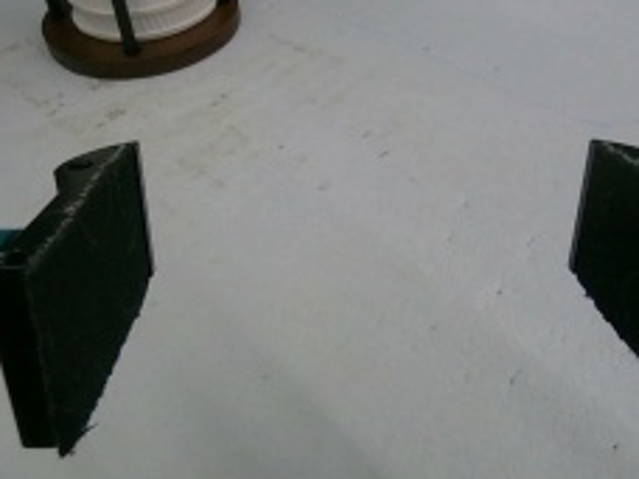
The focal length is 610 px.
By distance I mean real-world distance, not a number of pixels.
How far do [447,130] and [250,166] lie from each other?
0.087 meters

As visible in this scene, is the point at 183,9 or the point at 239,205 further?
the point at 183,9

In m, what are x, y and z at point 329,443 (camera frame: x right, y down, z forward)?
(0.003, 0.057, 0.173)

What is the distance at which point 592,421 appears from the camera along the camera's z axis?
0.175 meters

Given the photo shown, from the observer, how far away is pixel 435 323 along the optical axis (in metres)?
0.199

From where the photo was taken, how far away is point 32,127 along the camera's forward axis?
10.87 inches

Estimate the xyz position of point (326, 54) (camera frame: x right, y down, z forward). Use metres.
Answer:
(0.004, -0.096, 0.311)

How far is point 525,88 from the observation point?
0.940ft

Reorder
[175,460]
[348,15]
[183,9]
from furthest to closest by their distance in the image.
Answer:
[348,15] > [183,9] > [175,460]

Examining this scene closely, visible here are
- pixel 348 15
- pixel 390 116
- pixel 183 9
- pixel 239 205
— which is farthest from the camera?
pixel 348 15

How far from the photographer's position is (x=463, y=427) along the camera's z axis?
17.5 cm

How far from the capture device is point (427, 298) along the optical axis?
206mm

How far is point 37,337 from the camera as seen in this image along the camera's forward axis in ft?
0.233

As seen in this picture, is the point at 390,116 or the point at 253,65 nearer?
the point at 390,116

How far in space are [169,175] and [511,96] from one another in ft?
0.525

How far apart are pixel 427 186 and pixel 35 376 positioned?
0.190 m

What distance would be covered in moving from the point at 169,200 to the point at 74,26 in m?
0.140

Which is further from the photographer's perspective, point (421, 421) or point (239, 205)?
point (239, 205)

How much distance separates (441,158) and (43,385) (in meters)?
0.206

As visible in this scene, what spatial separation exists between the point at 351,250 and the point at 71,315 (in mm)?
148

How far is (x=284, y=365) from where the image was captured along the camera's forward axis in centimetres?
19.0

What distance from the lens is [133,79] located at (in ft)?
0.984

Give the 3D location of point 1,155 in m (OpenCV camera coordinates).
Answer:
(-0.139, -0.037, 0.263)
